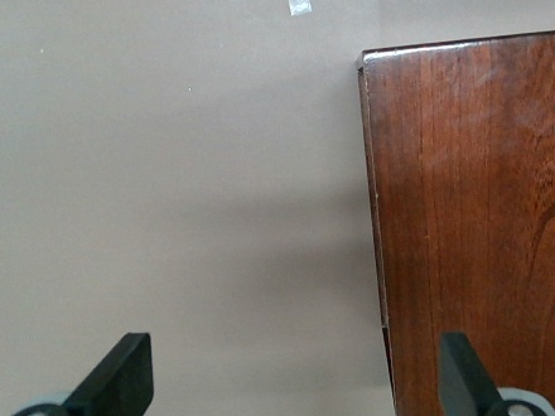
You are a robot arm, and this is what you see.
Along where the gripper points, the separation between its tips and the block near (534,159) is 22.1 cm.
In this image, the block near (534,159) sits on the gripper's right.
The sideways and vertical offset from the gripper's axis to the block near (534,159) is 17.2 cm to the right and 4.3 cm up.
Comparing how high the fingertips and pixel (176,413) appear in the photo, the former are higher.
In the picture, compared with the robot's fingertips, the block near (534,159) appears higher.
